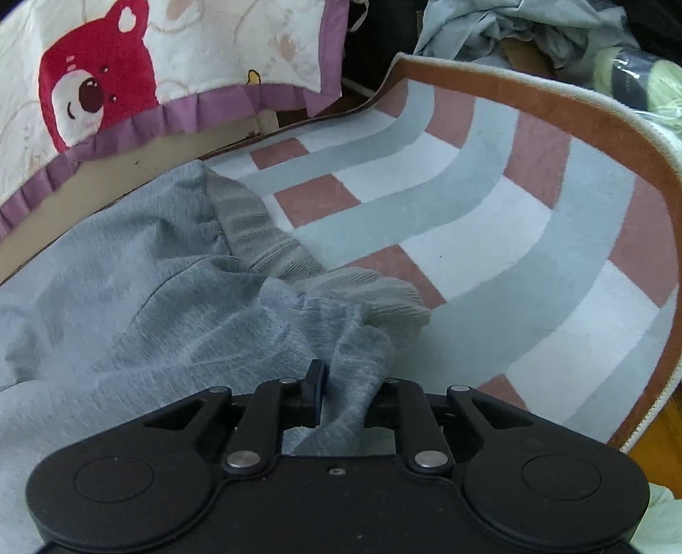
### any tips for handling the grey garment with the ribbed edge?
It's soft and floppy, so lift it slowly and keep it from bunching or snagging.

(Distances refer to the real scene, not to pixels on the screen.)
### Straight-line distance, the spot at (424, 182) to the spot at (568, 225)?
0.148m

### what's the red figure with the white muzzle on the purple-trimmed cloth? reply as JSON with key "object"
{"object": "cartoon bear"}

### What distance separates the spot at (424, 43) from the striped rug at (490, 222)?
0.218m

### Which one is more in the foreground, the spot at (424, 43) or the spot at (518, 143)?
the spot at (518, 143)

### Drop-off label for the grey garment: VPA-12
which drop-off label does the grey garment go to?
VPA-12

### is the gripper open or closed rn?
Mostly closed, on grey fabric

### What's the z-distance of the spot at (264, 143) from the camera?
0.399m

